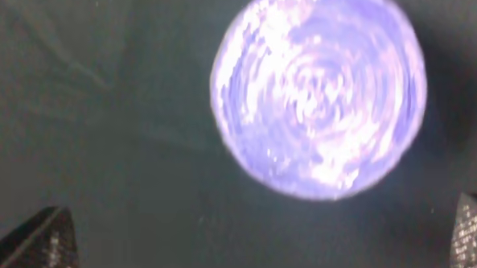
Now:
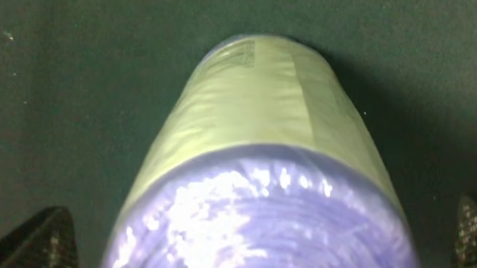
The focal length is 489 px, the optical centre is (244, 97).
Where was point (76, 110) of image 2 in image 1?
[159, 55]
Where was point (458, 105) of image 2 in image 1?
[468, 39]
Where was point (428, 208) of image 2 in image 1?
[449, 131]
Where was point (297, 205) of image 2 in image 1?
[340, 7]
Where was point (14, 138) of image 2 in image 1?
[111, 79]
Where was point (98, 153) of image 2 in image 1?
[175, 91]
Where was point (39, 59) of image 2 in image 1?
[132, 14]
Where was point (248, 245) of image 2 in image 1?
[309, 34]
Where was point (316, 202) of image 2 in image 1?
[352, 3]
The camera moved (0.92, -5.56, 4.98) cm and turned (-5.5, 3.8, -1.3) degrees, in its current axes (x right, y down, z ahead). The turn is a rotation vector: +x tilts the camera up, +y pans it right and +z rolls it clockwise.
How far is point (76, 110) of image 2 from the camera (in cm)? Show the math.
Same point in image 1: (159, 55)
Lens distortion: small
With the camera's turn undone = (159, 55) rotated by (5.5, -3.8, 1.3) degrees = (125, 4)
Shift in y = 4 − 110 = -106 px
Pixels from centre = 4 − 97 = -93 px
Depth = (focal length × move down − pixels from centre × move ahead) ÷ shift = (489 × (-5.56) − (-93) × 4.98) ÷ (-106) = (-2718.84 − (-463.14)) ÷ (-106) = -2255.7 ÷ (-106) = 21.3 cm
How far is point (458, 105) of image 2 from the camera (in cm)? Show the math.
Same point in image 1: (468, 39)
Lens distortion: small
With the camera's turn undone = (468, 39) rotated by (5.5, -3.8, 1.3) degrees = (435, -2)
Shift in y = -2 − 105 = -107 px
Pixels from centre = -2 − 97 = -99 px
Depth = (focal length × move down − pixels from centre × move ahead) ÷ shift = (489 × (-5.56) − (-99) × 4.98) ÷ (-107) = (-2718.84 − (-493.02)) ÷ (-107) = -2225.82 ÷ (-107) = 20.8 cm
